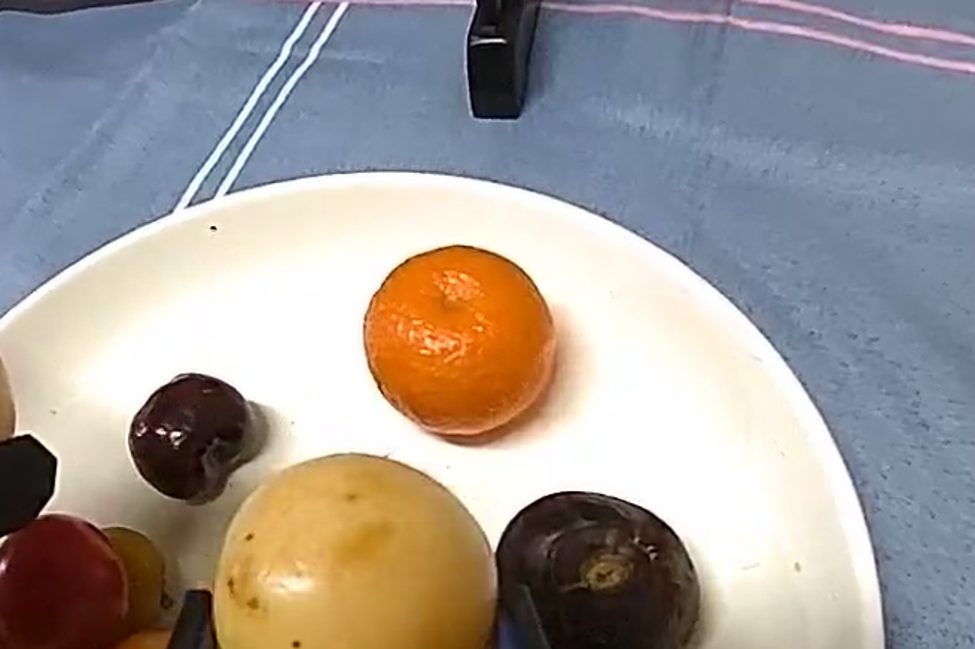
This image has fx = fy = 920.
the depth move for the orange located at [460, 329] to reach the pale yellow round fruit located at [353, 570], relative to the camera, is closer
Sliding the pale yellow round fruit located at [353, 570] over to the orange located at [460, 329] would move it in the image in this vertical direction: up.
